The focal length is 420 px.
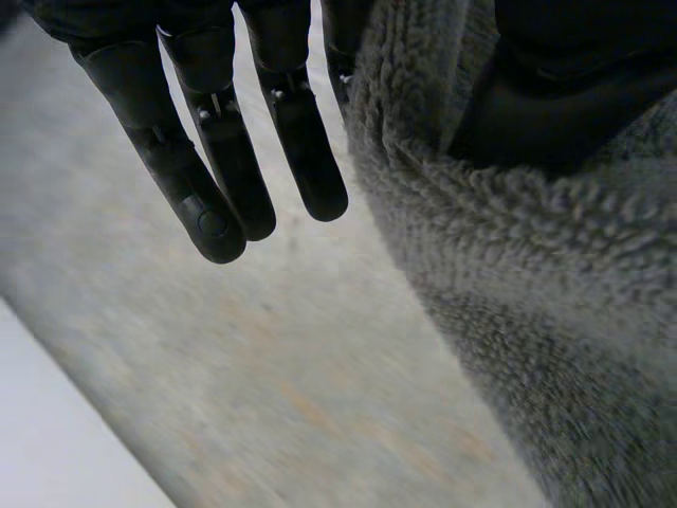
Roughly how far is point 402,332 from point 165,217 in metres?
0.48

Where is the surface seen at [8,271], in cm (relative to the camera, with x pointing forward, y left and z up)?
(80.6, 64.8, -2.7)

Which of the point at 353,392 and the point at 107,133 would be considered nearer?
the point at 353,392

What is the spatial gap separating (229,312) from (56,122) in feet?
2.11

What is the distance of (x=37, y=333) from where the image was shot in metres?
0.75

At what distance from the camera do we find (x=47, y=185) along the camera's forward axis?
2.817ft

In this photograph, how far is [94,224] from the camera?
2.626 feet

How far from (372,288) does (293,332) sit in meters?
0.14

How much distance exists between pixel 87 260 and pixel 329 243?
48.2cm

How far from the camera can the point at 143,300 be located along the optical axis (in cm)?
72.4

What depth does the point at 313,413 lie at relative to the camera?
22.77 inches

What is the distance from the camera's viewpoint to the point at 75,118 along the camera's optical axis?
0.90 meters

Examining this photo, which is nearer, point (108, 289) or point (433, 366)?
point (433, 366)

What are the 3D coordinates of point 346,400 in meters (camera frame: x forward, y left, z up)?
(0.568, -0.009, -0.196)

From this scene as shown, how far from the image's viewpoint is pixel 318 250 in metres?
0.65

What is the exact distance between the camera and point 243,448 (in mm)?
598

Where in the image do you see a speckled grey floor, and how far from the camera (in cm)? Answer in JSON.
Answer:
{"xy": [266, 392], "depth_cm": 61.0}
